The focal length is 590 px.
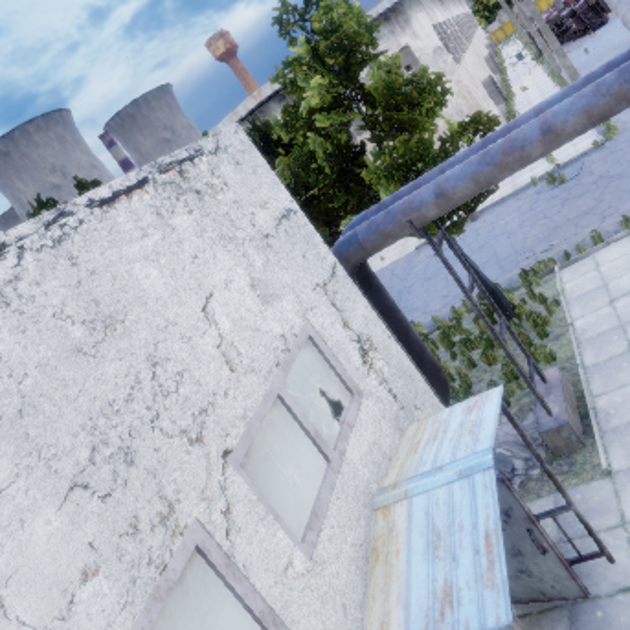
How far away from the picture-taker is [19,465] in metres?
4.22

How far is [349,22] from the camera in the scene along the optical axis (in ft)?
40.6

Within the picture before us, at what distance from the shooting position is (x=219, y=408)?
5985mm

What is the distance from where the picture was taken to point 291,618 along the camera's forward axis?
566 cm

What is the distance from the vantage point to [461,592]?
5810 millimetres

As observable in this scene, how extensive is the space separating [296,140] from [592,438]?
389 inches

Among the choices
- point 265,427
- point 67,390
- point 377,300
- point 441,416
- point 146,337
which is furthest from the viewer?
point 265,427

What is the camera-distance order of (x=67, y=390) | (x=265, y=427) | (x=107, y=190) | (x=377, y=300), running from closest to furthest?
(x=67, y=390) → (x=107, y=190) → (x=377, y=300) → (x=265, y=427)

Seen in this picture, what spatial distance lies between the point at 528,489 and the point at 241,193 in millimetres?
7218

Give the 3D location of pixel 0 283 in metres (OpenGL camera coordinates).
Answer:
(-2.42, 0.27, -4.60)

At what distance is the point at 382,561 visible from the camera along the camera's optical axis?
6.67 meters

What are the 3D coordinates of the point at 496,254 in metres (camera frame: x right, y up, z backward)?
(6.36, 2.22, -20.32)

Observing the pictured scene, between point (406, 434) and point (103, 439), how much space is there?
15.7ft

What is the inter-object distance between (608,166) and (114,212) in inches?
774

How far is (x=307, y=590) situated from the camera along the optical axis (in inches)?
235

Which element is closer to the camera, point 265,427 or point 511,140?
point 511,140

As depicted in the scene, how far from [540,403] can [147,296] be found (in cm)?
779

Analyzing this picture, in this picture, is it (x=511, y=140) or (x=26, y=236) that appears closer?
(x=26, y=236)

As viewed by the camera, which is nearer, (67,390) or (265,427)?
(67,390)

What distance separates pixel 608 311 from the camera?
528 inches

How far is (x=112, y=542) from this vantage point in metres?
4.56

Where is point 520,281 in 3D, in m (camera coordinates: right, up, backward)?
(6.00, 1.06, -17.09)

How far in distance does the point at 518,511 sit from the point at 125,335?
18.5 feet
